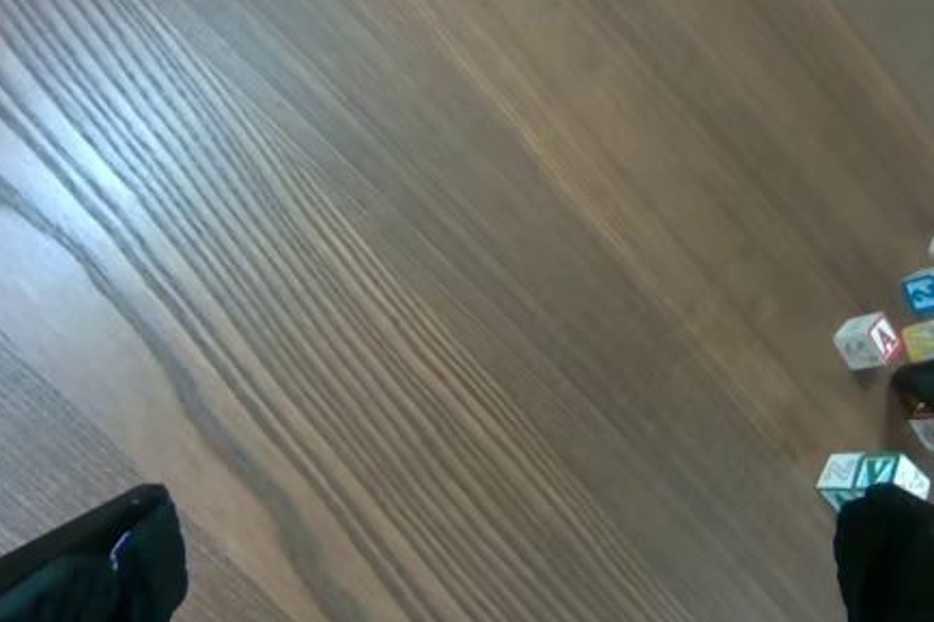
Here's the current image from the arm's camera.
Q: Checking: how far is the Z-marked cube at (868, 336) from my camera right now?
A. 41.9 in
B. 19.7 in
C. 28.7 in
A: B.
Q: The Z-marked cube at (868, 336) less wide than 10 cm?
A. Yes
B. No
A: A.
